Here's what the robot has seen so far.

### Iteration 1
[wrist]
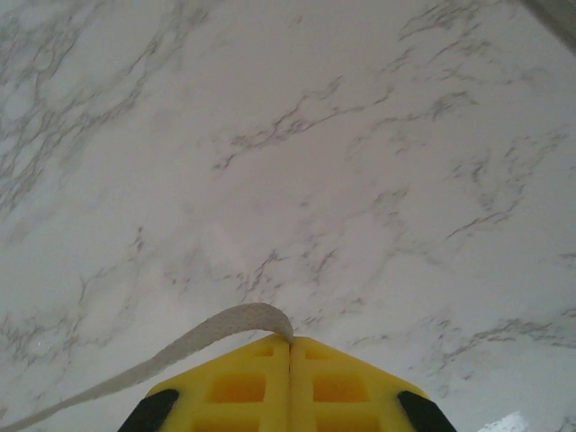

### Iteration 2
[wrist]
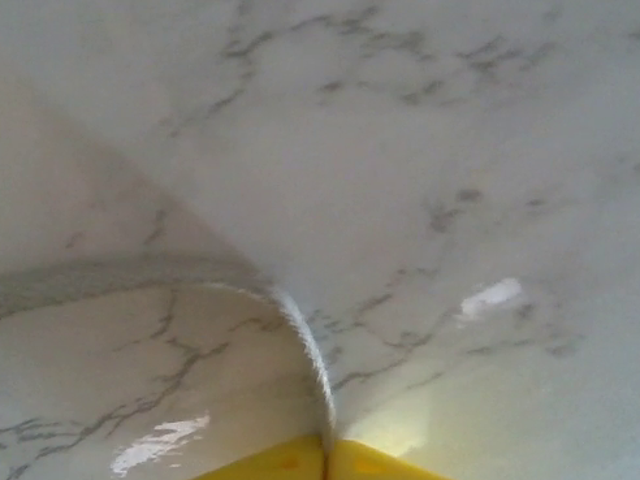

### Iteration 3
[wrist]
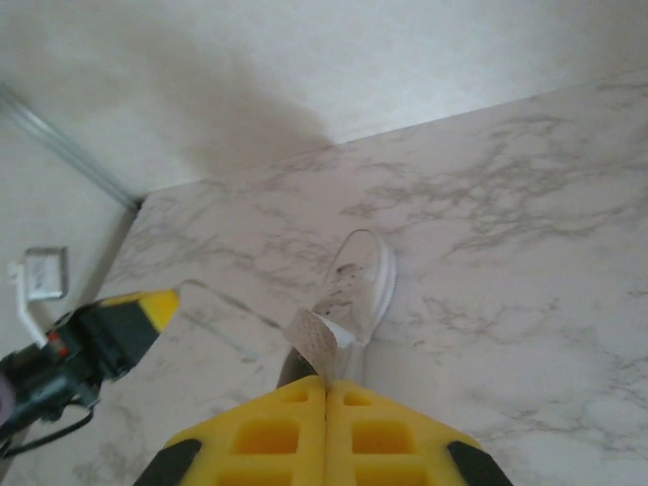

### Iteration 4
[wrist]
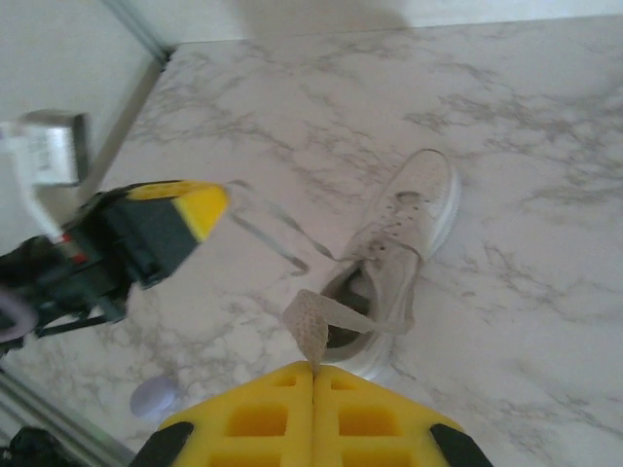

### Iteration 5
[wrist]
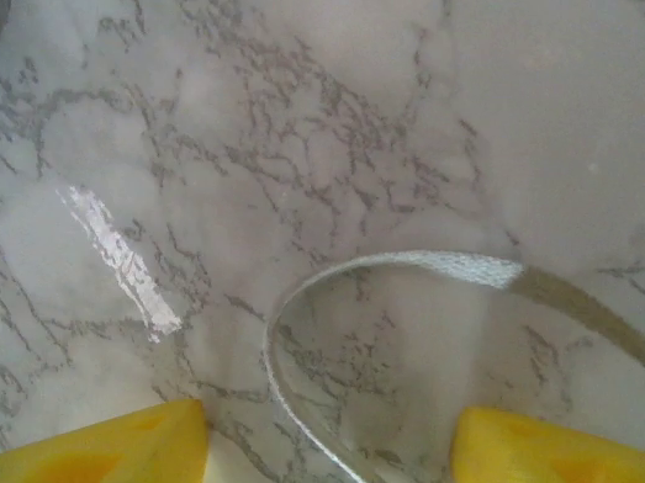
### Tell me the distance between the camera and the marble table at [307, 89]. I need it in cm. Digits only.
9.1

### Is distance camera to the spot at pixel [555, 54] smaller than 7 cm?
no

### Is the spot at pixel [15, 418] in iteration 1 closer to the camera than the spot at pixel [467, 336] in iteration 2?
no

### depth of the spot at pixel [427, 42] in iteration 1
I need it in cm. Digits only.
21.1

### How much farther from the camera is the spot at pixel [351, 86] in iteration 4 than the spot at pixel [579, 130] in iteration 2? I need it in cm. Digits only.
51.9

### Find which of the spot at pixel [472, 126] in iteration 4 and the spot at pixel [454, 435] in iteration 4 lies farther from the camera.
spot at pixel [472, 126] in iteration 4

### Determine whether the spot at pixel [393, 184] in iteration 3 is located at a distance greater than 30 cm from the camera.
yes

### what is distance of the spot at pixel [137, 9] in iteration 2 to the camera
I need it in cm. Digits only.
6.7

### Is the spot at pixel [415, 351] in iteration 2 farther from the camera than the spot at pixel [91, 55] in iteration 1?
no

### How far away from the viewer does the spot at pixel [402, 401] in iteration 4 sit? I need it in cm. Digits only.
7.2

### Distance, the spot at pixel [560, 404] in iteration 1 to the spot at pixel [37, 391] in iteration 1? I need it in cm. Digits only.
30.7

